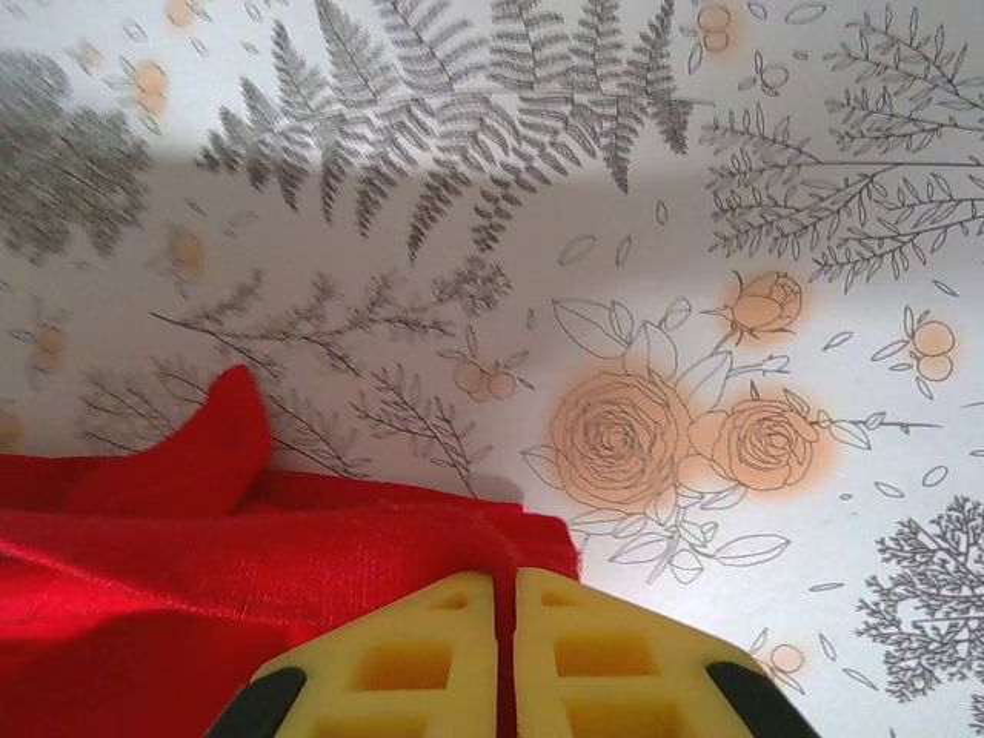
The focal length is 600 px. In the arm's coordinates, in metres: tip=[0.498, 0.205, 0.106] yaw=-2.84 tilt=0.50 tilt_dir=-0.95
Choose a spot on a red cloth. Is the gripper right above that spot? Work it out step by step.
Red cloth: at (162, 626)
Where the gripper would land: (549, 497)
Offset right in the picture: about -0.112 m
Offset up in the picture: about -0.035 m
Picture right, in the arm's axes = (cos(yaw), sin(yaw)) = (cos(-2.84), sin(-2.84)) = (-0.955, -0.297)
Picture up, in the arm's axes = (-sin(yaw), cos(yaw)) = (0.297, -0.955)
Move = offset right * picture right + offset up * picture up = -0.112 * (-0.955, -0.297) + (-0.035) * (0.297, -0.955) = (0.097, 0.067) m
New position = tip + move = (0.498, 0.205) + (0.097, 0.067) = (0.595, 0.272) m
Distance to move = sqrt(0.097^2 + 0.067^2) = 0.118 m
Lined up (within 0.02 m)? 0.118 >= 0.02, so no
